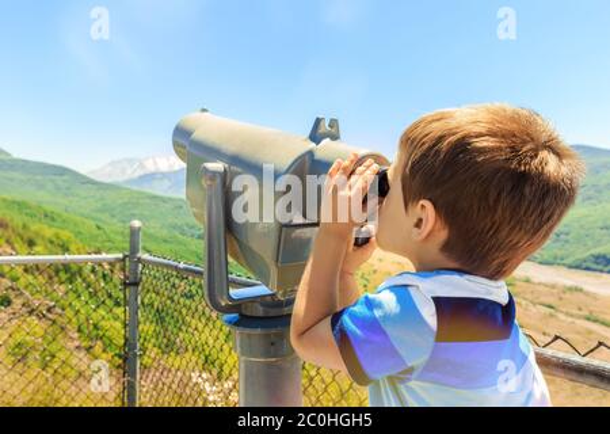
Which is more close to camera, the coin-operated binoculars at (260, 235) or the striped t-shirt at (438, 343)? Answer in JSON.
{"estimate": "striped t-shirt"}
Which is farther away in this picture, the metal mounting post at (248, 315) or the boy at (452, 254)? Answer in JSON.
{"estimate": "metal mounting post"}
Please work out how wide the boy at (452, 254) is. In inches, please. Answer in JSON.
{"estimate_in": 12.3}
